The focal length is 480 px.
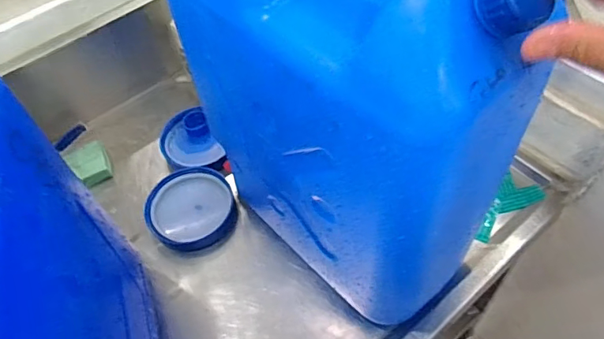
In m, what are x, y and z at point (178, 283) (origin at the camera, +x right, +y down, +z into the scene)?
(-0.158, 0.146, 0.616)

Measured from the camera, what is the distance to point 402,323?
0.555 meters

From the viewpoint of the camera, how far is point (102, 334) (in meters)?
0.363

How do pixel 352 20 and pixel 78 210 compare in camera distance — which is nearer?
pixel 352 20

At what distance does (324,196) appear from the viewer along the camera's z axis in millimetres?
420

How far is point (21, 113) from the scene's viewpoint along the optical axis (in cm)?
37.7

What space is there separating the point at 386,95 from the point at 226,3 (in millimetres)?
163

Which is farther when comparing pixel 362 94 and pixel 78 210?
pixel 78 210

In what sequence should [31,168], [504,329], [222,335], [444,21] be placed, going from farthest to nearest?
[504,329]
[222,335]
[31,168]
[444,21]

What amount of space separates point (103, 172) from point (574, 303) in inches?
29.54

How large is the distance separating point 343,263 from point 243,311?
0.168 m

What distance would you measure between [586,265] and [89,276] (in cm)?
64.0

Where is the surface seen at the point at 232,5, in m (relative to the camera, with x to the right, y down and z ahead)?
(-0.053, -0.125, 0.365)

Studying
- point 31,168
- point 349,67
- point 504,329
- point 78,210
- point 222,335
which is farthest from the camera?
point 504,329

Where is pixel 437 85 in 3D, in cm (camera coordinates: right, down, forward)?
(7.7, -4.8, 27.2)

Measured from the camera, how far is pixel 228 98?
456 millimetres

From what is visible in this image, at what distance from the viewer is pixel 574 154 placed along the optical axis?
2.042 ft

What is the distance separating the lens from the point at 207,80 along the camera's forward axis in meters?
0.481

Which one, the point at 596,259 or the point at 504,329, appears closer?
the point at 596,259

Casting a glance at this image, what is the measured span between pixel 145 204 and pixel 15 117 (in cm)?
31.2

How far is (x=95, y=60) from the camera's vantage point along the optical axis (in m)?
0.776

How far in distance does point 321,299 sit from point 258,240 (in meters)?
0.116

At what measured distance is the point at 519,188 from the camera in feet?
2.215
